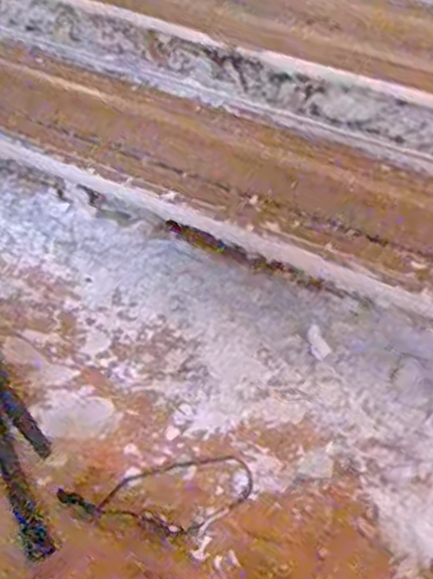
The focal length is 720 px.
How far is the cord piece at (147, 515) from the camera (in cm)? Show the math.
Edges: (61, 503), (248, 466)
Actual size ≈ 10.6 cm
Size in the image = √((248 - 61)² + (503 - 466)²) = 191 px
Distance from the camera = focal length · actual size / size in the image = 720 · 10.6 / 191 = 40.0 cm
